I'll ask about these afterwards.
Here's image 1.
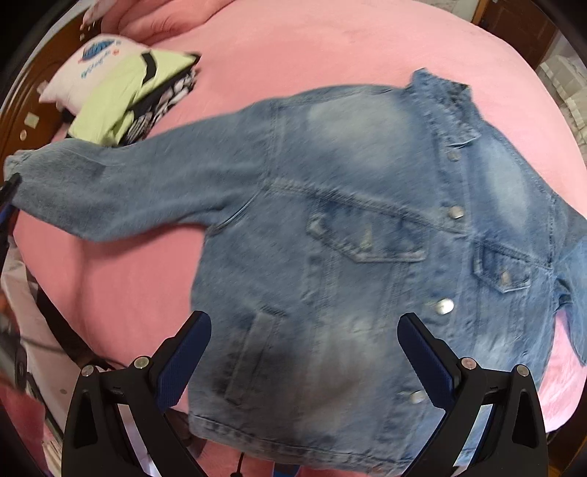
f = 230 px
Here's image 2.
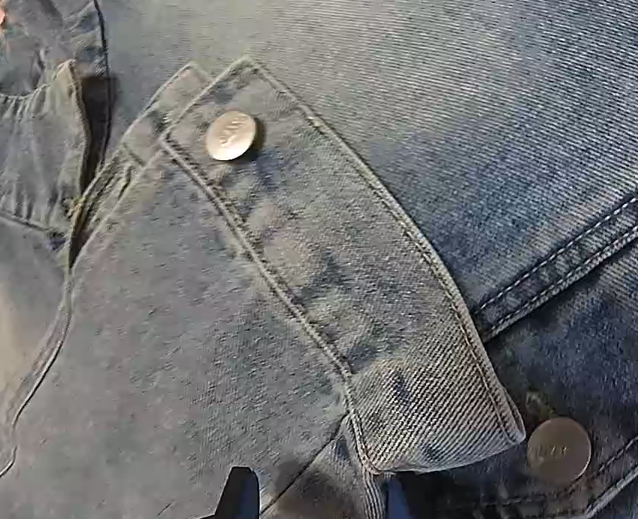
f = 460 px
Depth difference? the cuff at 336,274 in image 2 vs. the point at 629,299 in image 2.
Estimated 0.036 m.
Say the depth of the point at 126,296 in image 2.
It's about 0.164 m away.
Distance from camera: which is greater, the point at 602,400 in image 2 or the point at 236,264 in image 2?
It's the point at 236,264 in image 2.
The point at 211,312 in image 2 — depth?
It's 0.142 m away.
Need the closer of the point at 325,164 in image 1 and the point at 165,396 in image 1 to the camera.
Closer: the point at 165,396 in image 1
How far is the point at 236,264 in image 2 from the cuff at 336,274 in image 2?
Around 0.033 m, point to point.
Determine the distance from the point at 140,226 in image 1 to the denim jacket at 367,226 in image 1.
Roughly 0.330 m in a straight line.
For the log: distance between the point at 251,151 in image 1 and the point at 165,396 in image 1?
Around 0.298 m.
